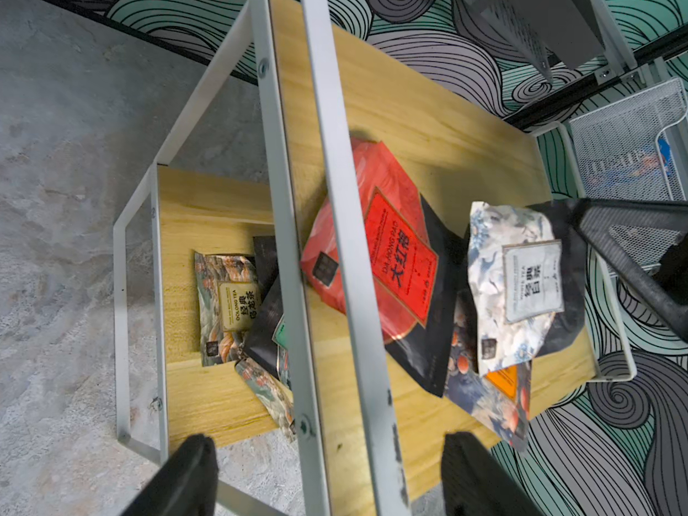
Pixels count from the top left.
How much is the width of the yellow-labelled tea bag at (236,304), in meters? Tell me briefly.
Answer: The width of the yellow-labelled tea bag at (236,304) is 0.046 meters.
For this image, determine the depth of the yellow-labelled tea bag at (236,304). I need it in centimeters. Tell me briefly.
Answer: The camera is separated from the yellow-labelled tea bag at (236,304) by 29.1 centimeters.
